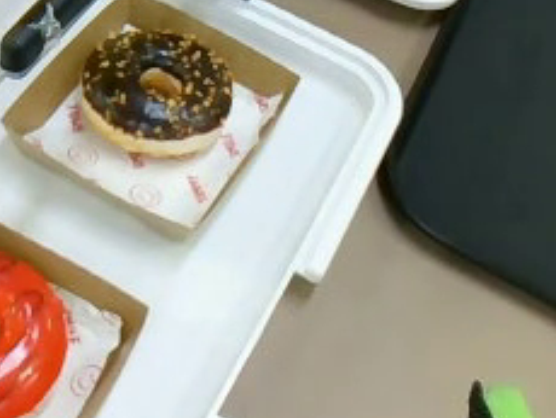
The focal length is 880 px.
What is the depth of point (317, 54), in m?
0.577
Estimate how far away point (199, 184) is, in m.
0.516
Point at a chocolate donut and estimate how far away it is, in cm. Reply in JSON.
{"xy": [155, 90], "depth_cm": 52.4}
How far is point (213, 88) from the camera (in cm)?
53.3
